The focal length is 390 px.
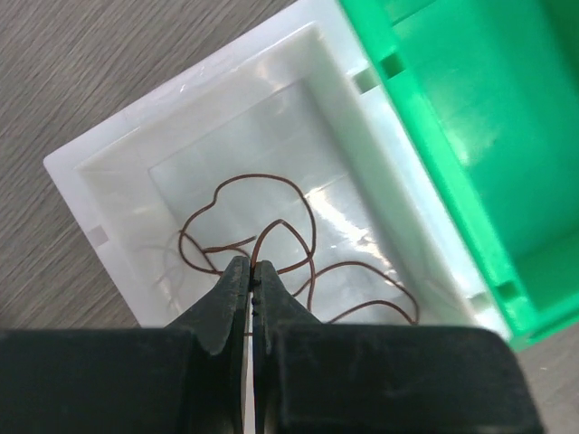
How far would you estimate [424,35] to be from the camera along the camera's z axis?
0.678 feet

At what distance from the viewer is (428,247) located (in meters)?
0.147

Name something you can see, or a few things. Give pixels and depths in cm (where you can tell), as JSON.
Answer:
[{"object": "white bin", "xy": [99, 176], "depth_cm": 14.8}, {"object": "brown cable", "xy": [271, 227]}]

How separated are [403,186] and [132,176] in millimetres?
119

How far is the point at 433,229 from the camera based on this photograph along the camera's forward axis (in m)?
0.142

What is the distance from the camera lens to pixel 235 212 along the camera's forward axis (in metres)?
0.216

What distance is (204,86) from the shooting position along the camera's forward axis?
135 mm

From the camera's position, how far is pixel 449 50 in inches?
8.21

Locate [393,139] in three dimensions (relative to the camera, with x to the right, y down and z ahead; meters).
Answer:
(0.035, -0.027, 0.138)

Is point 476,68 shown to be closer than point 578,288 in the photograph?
No

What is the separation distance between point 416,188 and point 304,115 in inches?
3.54

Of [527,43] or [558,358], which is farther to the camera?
[558,358]

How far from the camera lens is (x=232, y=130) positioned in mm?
210

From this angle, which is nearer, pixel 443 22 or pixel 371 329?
pixel 371 329

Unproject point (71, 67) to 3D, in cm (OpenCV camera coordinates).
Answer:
(-12.0, -8.3, 20.6)

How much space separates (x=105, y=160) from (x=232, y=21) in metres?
0.110

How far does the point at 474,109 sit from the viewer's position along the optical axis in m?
0.213

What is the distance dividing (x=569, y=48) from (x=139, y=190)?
0.728 ft
